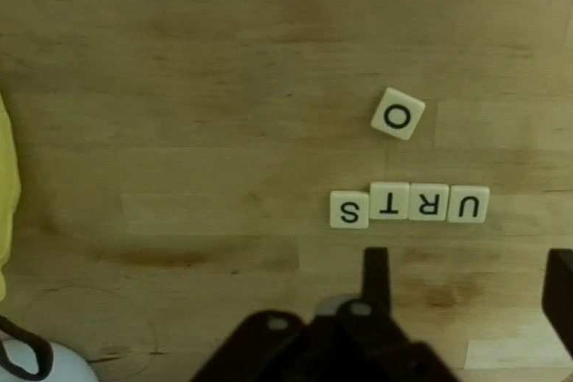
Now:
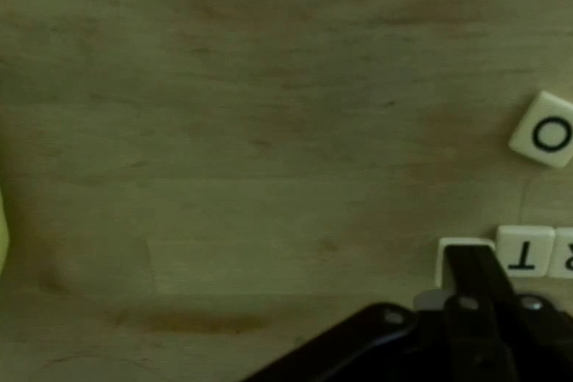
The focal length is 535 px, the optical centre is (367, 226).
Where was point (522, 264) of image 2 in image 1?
[389, 210]
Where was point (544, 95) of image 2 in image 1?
[389, 90]
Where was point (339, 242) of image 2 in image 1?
[259, 194]
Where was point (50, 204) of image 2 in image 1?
[49, 166]
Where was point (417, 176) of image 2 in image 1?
[311, 146]
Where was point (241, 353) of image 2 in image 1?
[191, 282]
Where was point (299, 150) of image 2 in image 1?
[228, 127]
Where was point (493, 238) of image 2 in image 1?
[368, 191]
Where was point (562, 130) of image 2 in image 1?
[403, 114]
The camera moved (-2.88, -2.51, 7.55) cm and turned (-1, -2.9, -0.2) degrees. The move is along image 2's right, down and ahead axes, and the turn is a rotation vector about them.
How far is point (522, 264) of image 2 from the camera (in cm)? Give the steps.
Match in image 1: (389, 210)
Lens distortion: small
With the camera's turn undone = (389, 210) rotated by (1, 2.9, 0.2) degrees = (416, 201)
Shift in x = 416 - 522 = -106 px
Pixels from centre = 416 - 367 = 49 px
Depth = (focal length * move right - pixels from centre * move ahead) / shift = (535 * (-2.88) - 49 * 7.55) / (-106) = (-1540.8 - 369.95) / (-106) = -1910.75 / (-106) = 18.0 cm
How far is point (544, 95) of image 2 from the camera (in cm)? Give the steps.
Match in image 1: (389, 90)
Lens distortion: small
With the camera's turn undone = (389, 90) rotated by (1, 2.9, 0.2) degrees = (417, 80)
Shift in x = 417 - 544 = -127 px
Pixels from centre = 417 - 367 = 50 px
Depth = (focal length * move right - pixels from centre * move ahead) / shift = (535 * (-2.88) - 50 * 7.55) / (-127) = (-1540.8 - 377.5) / (-127) = -1918.3 / (-127) = 15.1 cm
